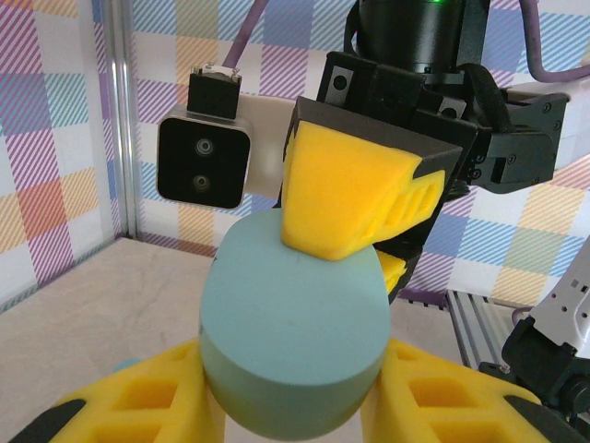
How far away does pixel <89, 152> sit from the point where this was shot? about 0.721 m
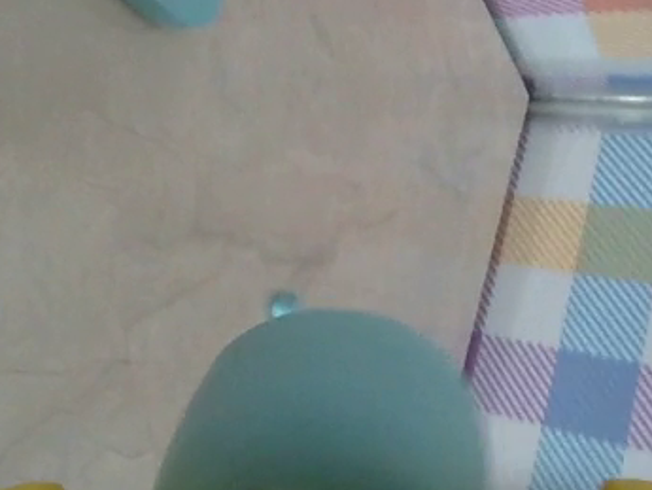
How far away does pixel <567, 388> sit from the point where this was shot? about 0.816 m
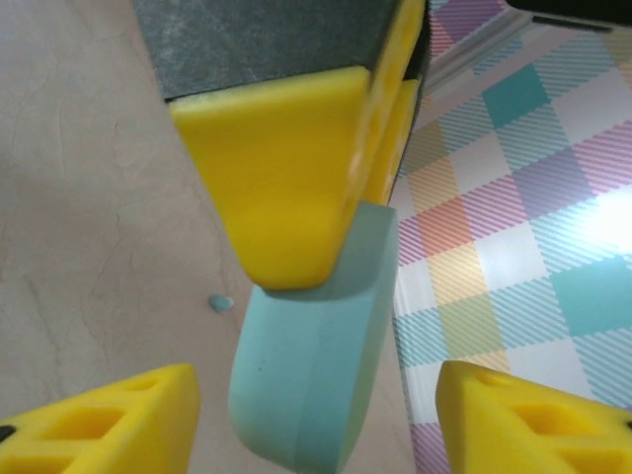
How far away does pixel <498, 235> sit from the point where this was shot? about 0.613 m
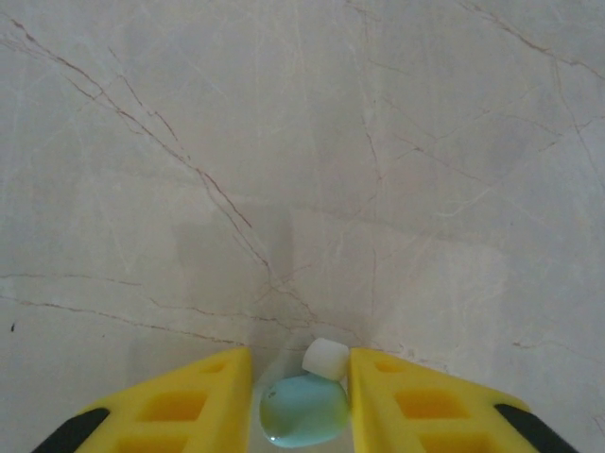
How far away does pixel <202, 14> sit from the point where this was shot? about 0.097 m
